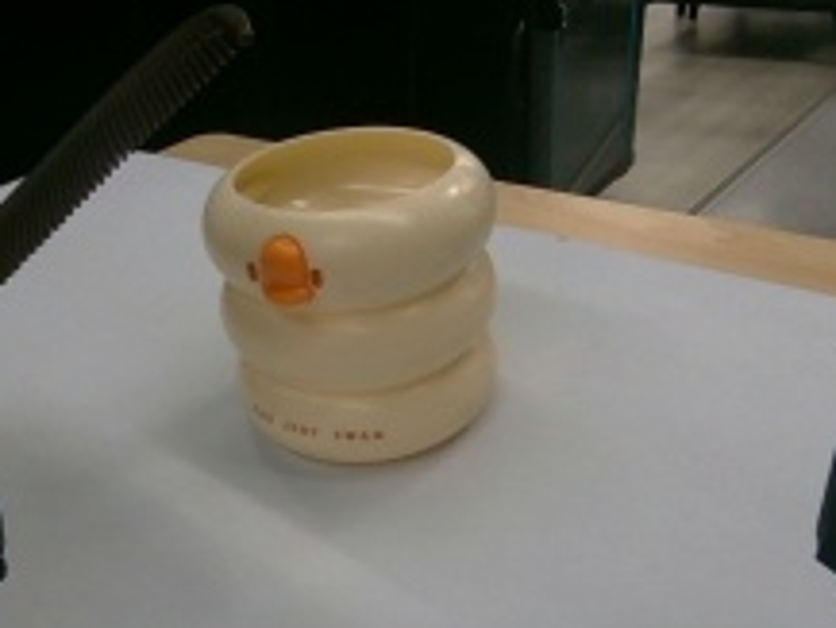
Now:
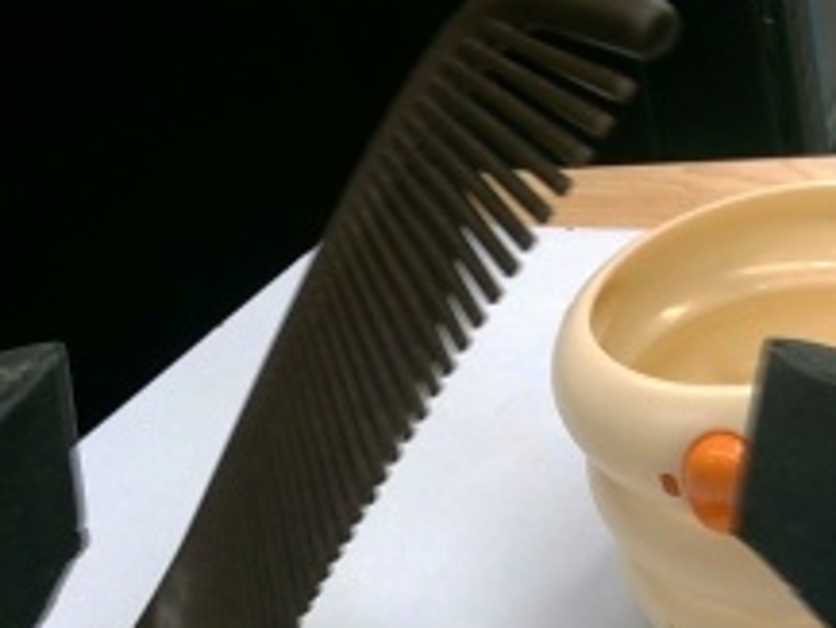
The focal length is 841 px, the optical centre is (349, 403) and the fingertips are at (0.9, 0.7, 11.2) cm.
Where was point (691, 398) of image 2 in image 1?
[273, 217]
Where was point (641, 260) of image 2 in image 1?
[275, 159]
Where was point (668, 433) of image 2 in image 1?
[257, 236]
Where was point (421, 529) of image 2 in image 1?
[106, 362]
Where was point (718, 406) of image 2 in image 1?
[287, 222]
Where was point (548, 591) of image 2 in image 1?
[187, 402]
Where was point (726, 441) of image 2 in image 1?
[287, 241]
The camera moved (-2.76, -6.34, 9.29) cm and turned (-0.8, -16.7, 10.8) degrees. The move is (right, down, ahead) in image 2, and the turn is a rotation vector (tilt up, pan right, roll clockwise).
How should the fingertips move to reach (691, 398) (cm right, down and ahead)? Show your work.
Match in image 1: (273, 217)
Lens distortion: small
Corrected for the turn = (273, 217) rotated by (0.8, 16.7, -10.8) degrees = (484, 197)
Disparity in x = 484 - 691 = -207 px
Pixels from centre = 484 - 349 = 135 px
Depth = (focal length * move right - pixels from centre * move ahead) / disparity = (841 * (-2.76) - 135 * 9.29) / (-207) = (-2321.16 - 1254.15) / (-207) = -3575.31 / (-207) = 17.3 cm
Right of the camera = (x - centre x) * depth / focal length = (691 - 349) * 17.3 / 841 = 7.0 cm
Down from the camera = (y - centre y) * depth / focal length = (398 - 403) * 17.3 / 841 = -0.1 cm
From the fingertips = (right, down, depth) - fingertips = (7.0, -0.1, 17.3) - (0.9, 0.7, 11.2) = (6.1, -0.8, 6.1) cm
Between the fingers? no
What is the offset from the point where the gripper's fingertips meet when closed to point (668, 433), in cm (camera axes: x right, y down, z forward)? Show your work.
Match in image 1: (257, 236)
Lens distortion: small
Corrected for the turn = (257, 236) rotated by (0.8, 16.7, -10.8) degrees = (471, 220)
Disparity in y = 220 - 433 = -213 px
Pixels from centre = 220 - 403 = -183 px
Depth = (focal length * move down - pixels from centre * move ahead) / disparity = (841 * (-6.34) - (-183) * 9.29) / (-213) = (-5331.94 - (-1700.07)) / (-213) = -3631.87 / (-213) = 17.1 cm
Right of the camera = (x - centre x) * depth / focal length = (668 - 349) * 17.1 / 841 = 6.5 cm
Down from the camera = (y - centre y) * depth / focal length = (433 - 403) * 17.1 / 841 = 0.6 cm
From the fingertips = (right, down, depth) - fingertips = (6.5, 0.6, 17.1) - (0.9, 0.7, 11.2) = (5.6, -0.1, 5.9) cm
Between the fingers? no
